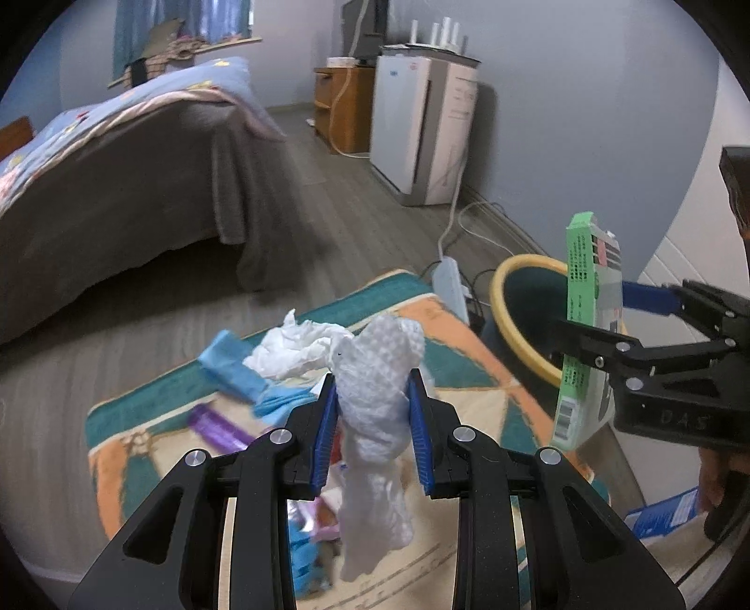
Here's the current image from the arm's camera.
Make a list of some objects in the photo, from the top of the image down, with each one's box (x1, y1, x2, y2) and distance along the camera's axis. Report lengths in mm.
white air purifier: [370, 47, 479, 206]; 730 mm
wooden cabinet: [315, 67, 375, 153]; 1161 mm
yellow-rimmed trash bin: [481, 254, 567, 417]; 468 mm
white power strip: [432, 256, 469, 325]; 692 mm
white crumpled tissue: [331, 314, 425, 581]; 109 mm
blue cloth: [198, 330, 316, 427]; 254 mm
purple wrapper: [188, 404, 255, 454]; 218 mm

